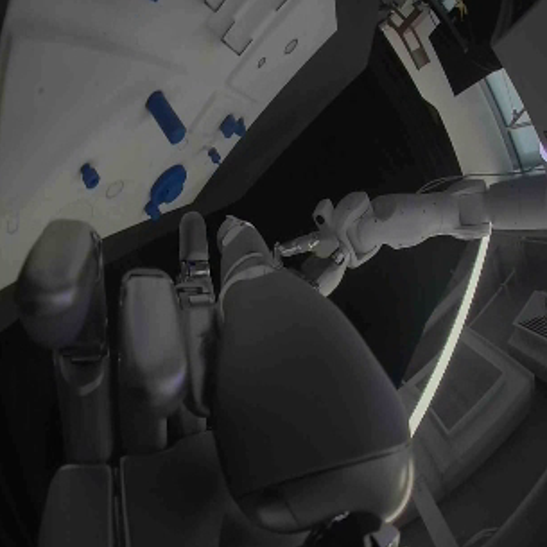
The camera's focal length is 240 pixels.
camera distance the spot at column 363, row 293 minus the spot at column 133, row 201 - 87 cm
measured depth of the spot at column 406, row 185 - 123 cm
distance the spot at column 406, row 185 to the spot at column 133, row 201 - 137 cm
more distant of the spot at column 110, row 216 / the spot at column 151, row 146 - the spot at column 110, row 216
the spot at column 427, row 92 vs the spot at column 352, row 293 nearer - the spot at column 352, row 293
